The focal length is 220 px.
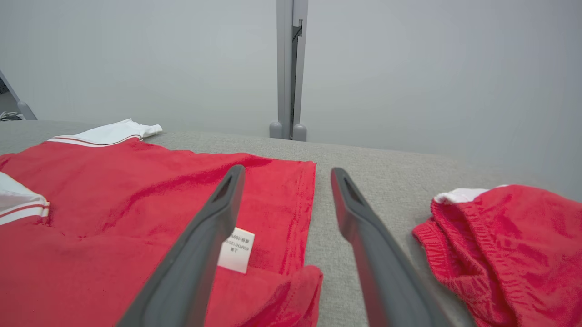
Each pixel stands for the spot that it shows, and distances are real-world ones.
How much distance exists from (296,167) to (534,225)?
0.22m

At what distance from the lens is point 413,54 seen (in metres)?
0.48

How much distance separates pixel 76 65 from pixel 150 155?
652 mm

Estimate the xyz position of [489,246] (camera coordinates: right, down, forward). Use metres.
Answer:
(0.153, 0.064, 0.164)

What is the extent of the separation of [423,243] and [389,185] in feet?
0.32

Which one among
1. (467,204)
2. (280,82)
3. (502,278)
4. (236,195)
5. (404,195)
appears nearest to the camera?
(236,195)

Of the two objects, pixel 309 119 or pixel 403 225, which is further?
pixel 309 119

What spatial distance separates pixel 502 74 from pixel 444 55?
0.14 metres

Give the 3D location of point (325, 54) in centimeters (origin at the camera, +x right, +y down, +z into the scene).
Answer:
(8.5, -25.4, 52.1)

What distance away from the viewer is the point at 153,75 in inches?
24.65

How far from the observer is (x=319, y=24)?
0.49 meters

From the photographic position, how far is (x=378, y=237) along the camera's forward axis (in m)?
0.07

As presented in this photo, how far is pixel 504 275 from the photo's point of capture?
0.478 ft

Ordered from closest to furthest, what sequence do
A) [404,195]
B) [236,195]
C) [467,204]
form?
[236,195]
[467,204]
[404,195]

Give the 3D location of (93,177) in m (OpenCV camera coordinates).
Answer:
(-0.231, 0.018, 0.258)

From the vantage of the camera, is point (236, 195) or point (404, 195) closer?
point (236, 195)

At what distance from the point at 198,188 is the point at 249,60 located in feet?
1.40

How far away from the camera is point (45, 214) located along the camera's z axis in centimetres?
20.3

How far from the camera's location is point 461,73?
1.603ft

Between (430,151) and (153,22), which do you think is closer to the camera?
(153,22)

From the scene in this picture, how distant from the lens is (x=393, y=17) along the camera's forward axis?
1.480ft

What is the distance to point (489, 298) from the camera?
137 mm

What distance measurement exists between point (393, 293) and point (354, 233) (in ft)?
0.08
